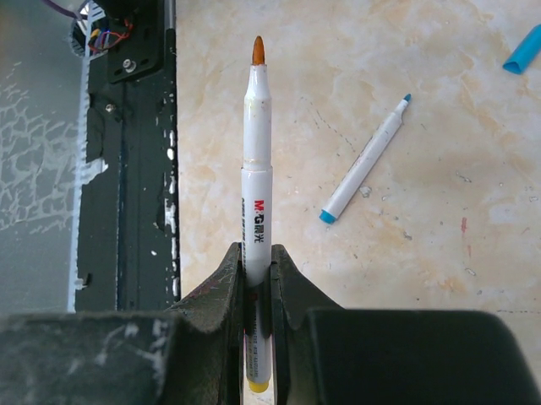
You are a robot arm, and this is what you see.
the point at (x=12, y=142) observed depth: 16.2 inches.
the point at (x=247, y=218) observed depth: 4.3 inches.
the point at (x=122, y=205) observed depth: 12.8 inches.
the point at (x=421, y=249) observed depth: 8.7 inches.
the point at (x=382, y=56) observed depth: 10.2 inches.
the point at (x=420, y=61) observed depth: 9.7 inches.
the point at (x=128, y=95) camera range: 13.9 inches.
